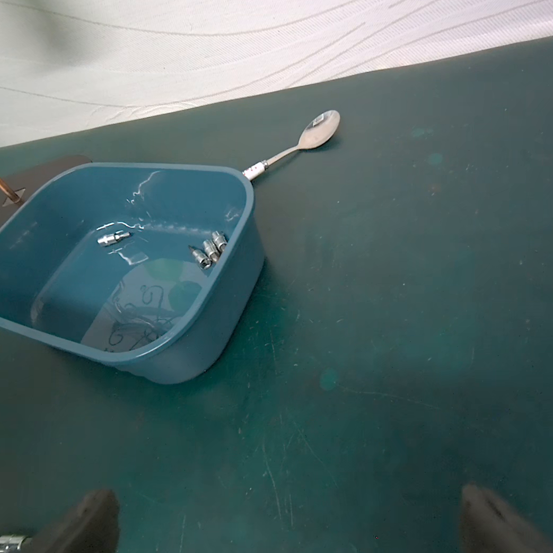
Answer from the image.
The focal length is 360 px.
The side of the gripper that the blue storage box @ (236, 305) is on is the left.
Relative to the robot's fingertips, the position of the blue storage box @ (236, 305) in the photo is higher.
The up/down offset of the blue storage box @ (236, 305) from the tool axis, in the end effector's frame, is 31 mm down.
